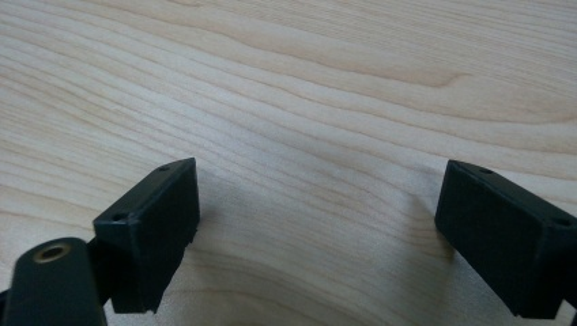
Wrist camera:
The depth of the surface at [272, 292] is 0.092 metres.
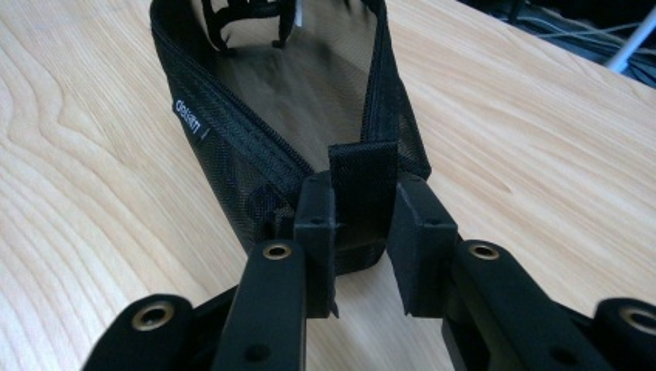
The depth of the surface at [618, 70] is 1.277 metres.
